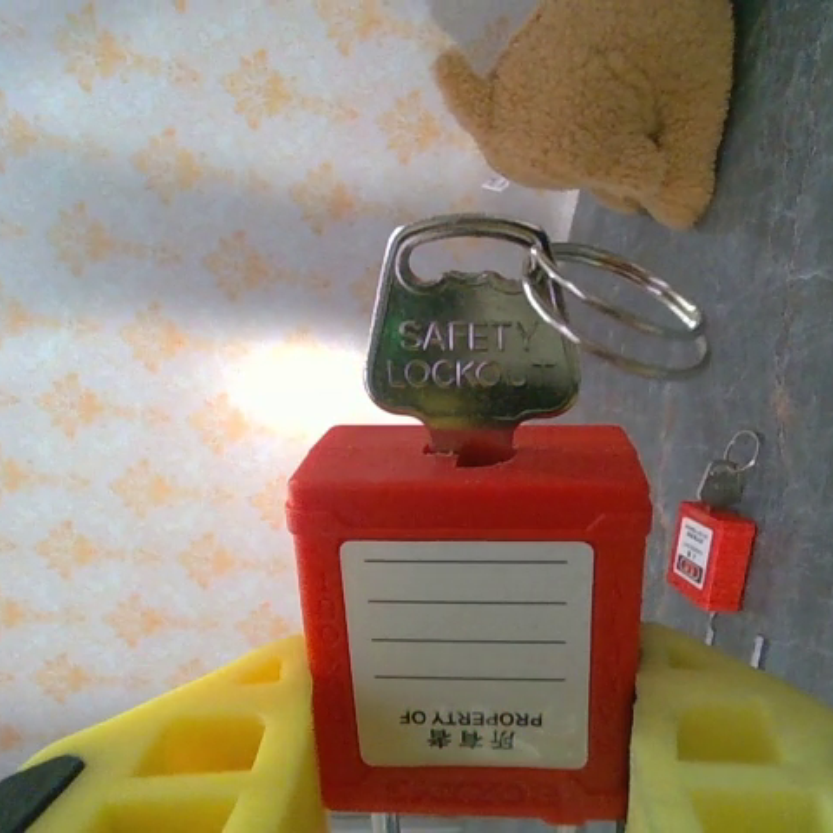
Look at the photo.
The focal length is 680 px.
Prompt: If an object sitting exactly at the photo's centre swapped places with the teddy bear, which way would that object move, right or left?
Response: right

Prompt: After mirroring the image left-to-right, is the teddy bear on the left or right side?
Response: left

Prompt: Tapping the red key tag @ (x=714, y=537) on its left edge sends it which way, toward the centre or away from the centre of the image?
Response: away from the centre

